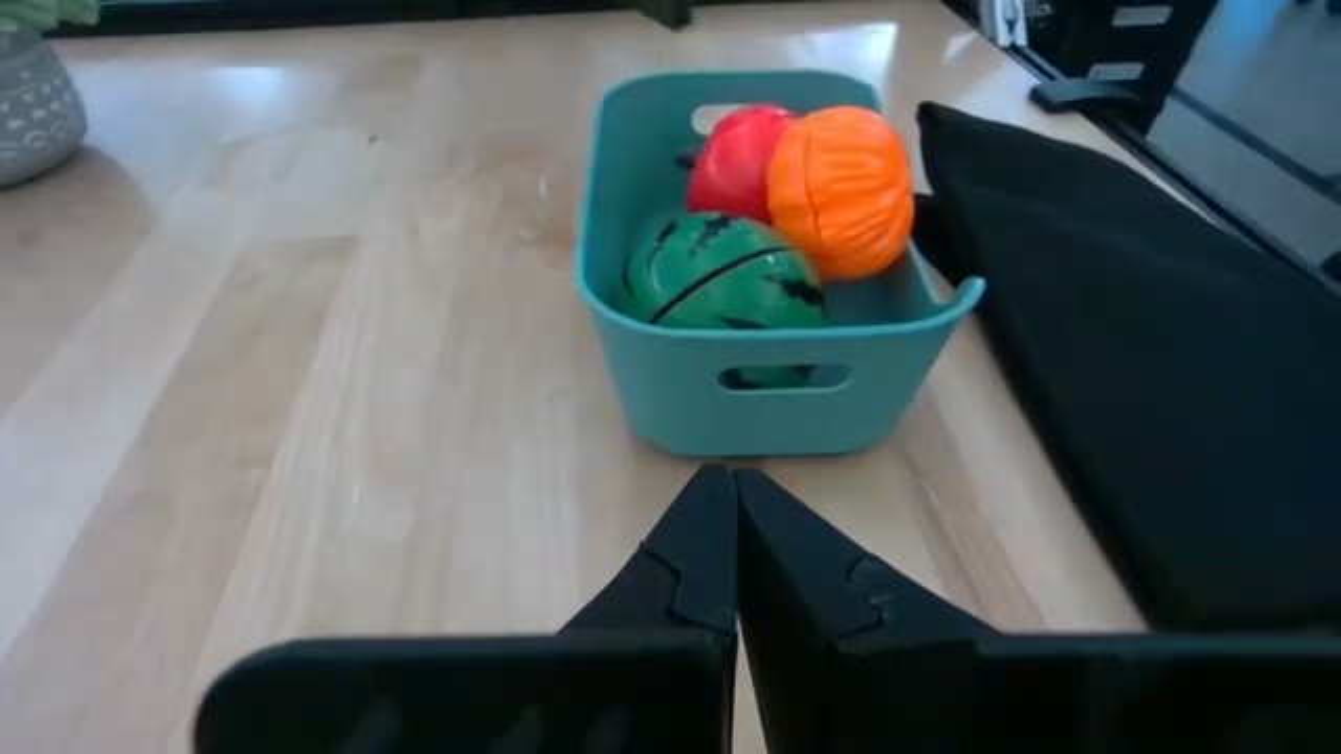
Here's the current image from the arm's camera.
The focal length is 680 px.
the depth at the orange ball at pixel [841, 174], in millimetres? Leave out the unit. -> 192
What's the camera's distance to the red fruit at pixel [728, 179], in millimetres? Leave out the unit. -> 224
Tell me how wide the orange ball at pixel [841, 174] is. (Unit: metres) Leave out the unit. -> 0.042
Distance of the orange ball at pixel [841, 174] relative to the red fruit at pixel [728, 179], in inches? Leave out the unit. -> 1.8
